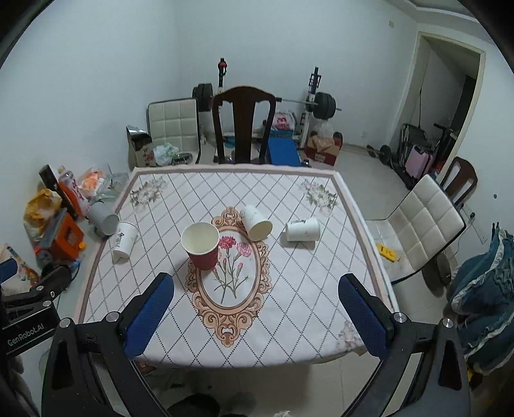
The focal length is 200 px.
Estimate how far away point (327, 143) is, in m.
1.975
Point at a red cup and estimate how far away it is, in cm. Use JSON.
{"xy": [200, 238], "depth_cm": 42.4}
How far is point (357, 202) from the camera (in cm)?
176.1
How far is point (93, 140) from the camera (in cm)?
65.2
